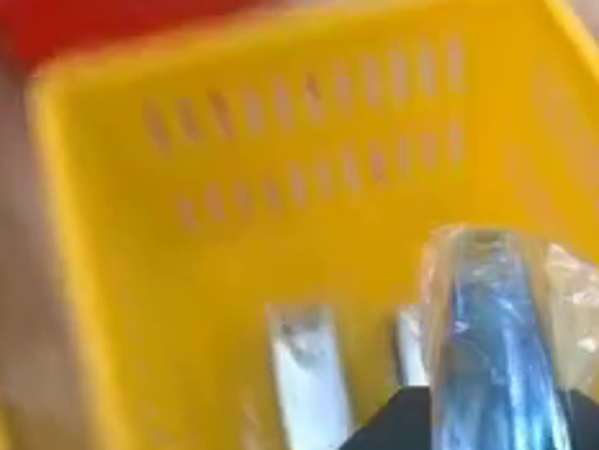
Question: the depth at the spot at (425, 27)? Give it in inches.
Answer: 7 in from the camera.

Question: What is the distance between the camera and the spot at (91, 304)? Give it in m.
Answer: Close to 0.15 m.

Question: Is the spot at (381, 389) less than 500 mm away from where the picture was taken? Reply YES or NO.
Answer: YES

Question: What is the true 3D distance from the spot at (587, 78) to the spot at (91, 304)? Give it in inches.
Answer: Somewhere around 4 in.

